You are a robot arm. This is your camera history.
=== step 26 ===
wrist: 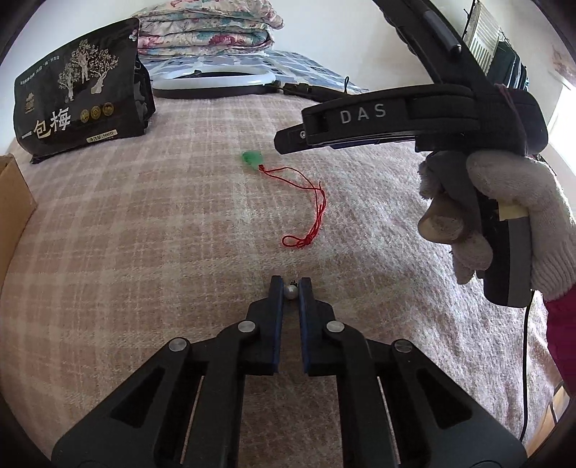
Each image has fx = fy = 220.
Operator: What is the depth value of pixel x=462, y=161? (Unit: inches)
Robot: 3.5
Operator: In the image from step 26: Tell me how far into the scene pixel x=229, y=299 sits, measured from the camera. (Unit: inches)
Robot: 4.5
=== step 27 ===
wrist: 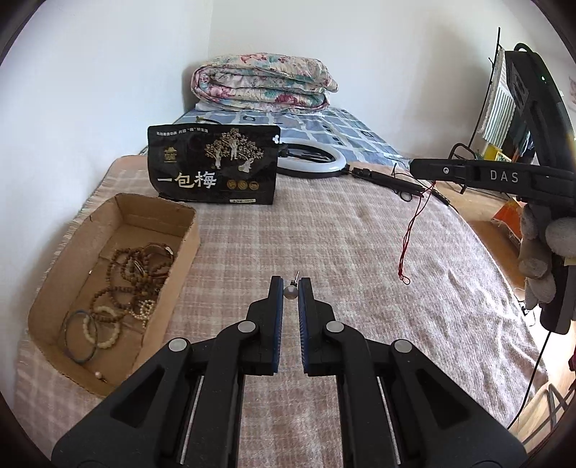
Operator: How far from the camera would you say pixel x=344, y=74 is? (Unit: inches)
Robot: 52.1
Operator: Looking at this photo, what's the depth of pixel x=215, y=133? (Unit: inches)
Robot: 12.7
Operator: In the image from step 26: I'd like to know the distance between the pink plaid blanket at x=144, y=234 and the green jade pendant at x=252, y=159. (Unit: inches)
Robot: 4.6
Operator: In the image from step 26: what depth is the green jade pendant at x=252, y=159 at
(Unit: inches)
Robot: 7.8
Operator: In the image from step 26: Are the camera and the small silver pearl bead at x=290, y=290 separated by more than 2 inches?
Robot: yes
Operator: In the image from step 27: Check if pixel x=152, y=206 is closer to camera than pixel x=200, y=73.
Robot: yes
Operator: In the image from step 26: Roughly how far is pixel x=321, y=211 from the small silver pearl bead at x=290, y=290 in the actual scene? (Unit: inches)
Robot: 2.8
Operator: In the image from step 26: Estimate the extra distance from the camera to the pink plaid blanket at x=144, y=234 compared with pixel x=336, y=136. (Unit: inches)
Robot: 1.2
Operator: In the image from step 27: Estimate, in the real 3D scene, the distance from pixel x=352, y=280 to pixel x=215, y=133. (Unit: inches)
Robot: 12.2
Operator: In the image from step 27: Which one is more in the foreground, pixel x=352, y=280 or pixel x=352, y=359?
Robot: pixel x=352, y=359
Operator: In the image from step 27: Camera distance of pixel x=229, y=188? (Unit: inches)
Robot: 14.9
